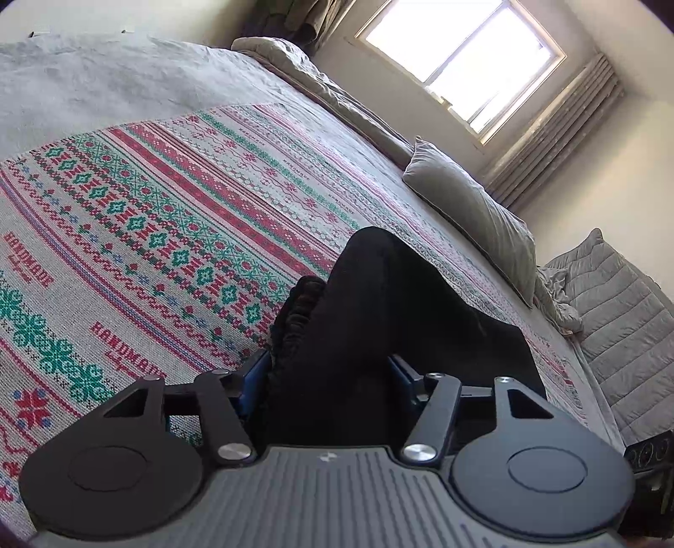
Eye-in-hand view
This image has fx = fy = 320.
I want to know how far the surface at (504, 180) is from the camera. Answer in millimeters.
2229 mm, roughly.
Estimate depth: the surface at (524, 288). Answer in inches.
Looks like 37.4 in.
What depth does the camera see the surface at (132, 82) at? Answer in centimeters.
27.0 cm.
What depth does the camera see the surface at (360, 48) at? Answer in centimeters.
I'd say 191.2 cm.
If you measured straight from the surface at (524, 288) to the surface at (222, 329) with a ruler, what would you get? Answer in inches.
Close to 43.0 in.
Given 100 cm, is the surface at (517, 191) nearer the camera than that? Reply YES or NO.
NO
